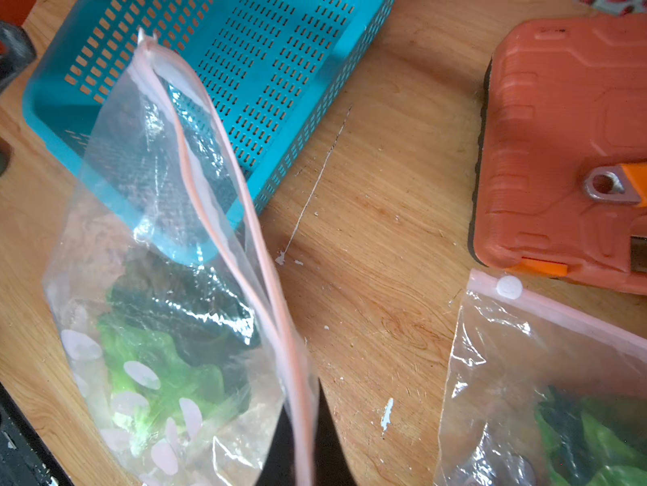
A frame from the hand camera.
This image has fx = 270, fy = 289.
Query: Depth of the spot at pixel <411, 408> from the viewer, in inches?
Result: 10.4
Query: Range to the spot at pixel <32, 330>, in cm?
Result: 33.8
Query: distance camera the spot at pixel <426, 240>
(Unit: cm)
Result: 27.7
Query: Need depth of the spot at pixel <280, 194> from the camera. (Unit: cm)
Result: 30.3
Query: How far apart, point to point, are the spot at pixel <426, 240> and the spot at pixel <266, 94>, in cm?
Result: 23.8
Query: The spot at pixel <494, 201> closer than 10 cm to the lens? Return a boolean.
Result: false
